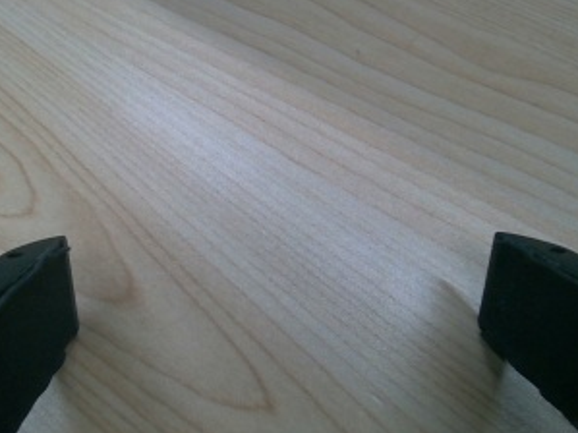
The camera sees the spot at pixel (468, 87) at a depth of 160 millimeters.
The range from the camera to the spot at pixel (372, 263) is 125 millimeters.
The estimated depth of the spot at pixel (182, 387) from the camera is 103 millimeters.
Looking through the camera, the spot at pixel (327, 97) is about 151 millimeters away.
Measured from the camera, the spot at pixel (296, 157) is 138 millimeters away.
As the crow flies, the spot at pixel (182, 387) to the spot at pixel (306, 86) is 108 millimeters.
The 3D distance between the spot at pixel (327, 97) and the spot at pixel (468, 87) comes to 52 millimeters.
